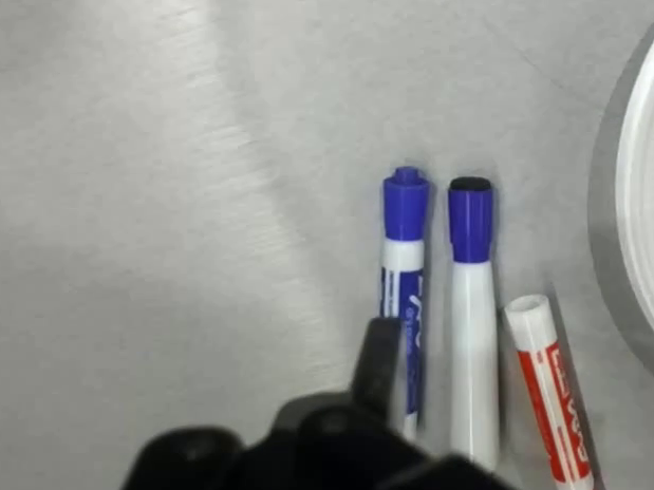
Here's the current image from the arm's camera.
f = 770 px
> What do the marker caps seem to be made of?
They seem to be made of plastic.
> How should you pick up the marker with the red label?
Grip it gently around the barrel.
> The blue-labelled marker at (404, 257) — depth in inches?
12.2
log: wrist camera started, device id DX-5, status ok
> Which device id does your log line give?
The log line gives the device id DX-5.
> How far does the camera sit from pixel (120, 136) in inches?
13.0
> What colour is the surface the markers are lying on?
The surface is grey.
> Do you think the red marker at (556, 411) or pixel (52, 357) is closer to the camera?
red marker at (556, 411)
